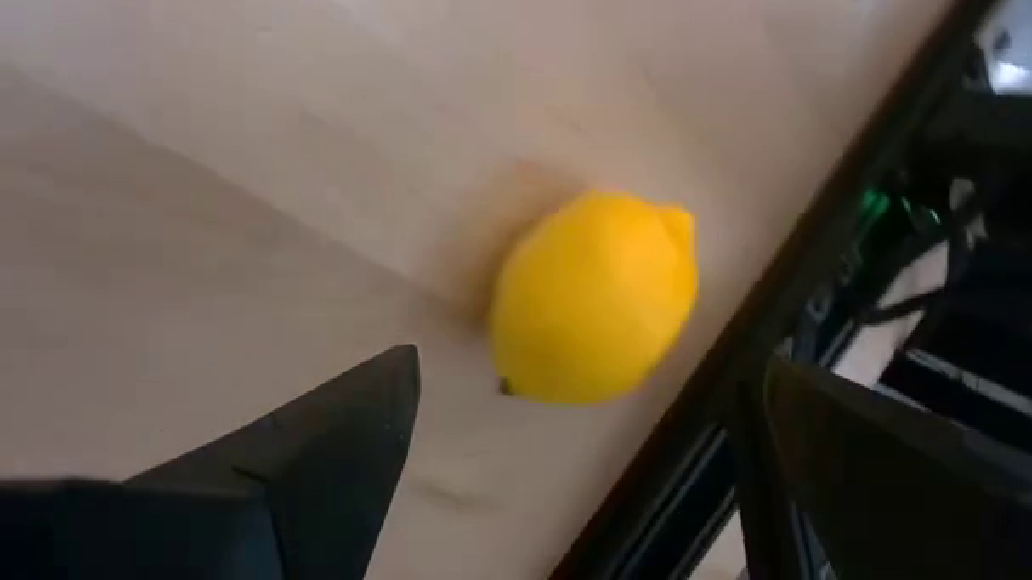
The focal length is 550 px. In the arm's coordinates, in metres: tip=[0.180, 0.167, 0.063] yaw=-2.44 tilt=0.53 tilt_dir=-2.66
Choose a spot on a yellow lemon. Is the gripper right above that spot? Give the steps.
Yellow lemon: pixel (599, 276)
Where the gripper would land: (454, 233)
Error right in the image ≈ 0.028 m
Error up in the image ≈ -0.004 m
Image right, in the arm's axes = (cos(yaw), sin(yaw)) = (cos(-2.44), sin(-2.44)) = (-0.764, -0.645)
Image up, in the arm's axes = (-sin(yaw), cos(yaw)) = (0.645, -0.764)
Move = error right · image right + error up · image up = 0.028 · (-0.764, -0.645) + (-0.004) · (0.645, -0.764) = (-0.024, -0.015) m
Goal = tip + move = (0.180, 0.167) + (-0.024, -0.015) = (0.156, 0.152) m
Distance to move = √((-0.024)² + (-0.015)²) = 0.028 m
Lined up (within 0.02 m)? 0.028 ≥ 0.02, so no
